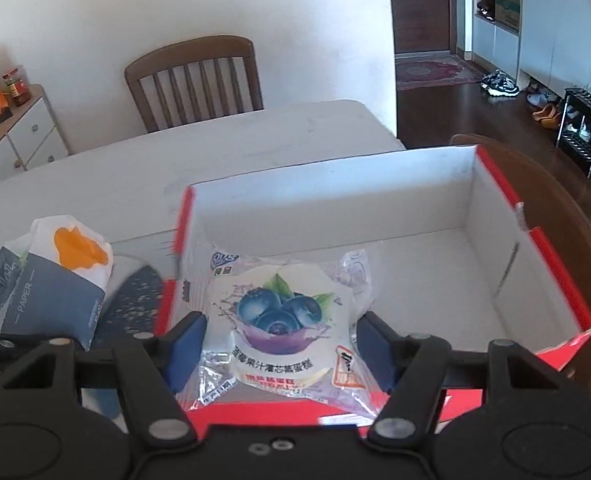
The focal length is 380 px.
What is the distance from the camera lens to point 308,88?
1.237 m

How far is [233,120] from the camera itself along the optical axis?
62.6cm

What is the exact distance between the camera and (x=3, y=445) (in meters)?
0.041

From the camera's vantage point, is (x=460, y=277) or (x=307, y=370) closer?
(x=307, y=370)

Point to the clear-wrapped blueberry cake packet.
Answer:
(286, 320)

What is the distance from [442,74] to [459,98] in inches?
13.76

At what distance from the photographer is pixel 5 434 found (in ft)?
0.144

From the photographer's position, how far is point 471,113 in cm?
197.6

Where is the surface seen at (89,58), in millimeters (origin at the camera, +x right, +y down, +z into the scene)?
(-681, -598, 1032)

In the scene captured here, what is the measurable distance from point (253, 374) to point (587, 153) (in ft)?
6.753

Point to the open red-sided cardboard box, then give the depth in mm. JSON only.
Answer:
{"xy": [543, 248], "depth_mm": 224}

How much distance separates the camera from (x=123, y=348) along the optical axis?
0.082 meters

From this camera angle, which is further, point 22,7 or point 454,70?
point 454,70

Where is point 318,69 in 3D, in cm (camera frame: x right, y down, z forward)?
(7.9, -57.2, 119.7)

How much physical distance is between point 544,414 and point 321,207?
306mm

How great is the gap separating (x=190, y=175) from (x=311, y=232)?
0.243 m

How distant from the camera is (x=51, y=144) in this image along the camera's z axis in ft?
3.692

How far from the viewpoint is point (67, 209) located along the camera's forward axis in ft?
1.705

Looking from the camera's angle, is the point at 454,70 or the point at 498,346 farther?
the point at 454,70
